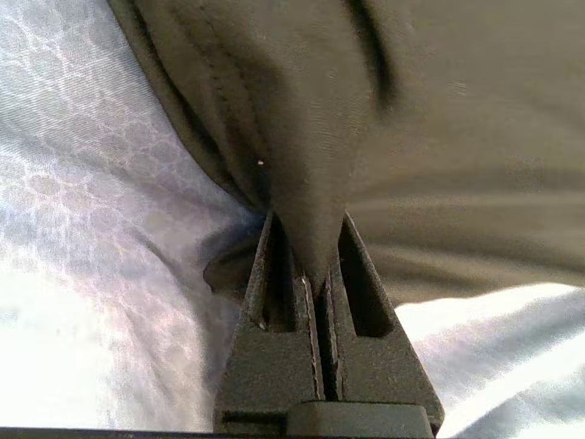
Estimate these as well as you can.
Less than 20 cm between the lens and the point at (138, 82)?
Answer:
yes
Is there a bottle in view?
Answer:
No, there is no bottle in view.
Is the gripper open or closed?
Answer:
The gripper is closed, pinching some fabric.
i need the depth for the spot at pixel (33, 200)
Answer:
10.4 cm
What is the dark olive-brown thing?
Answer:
A piece of fabric
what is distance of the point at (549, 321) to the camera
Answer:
20.8 cm
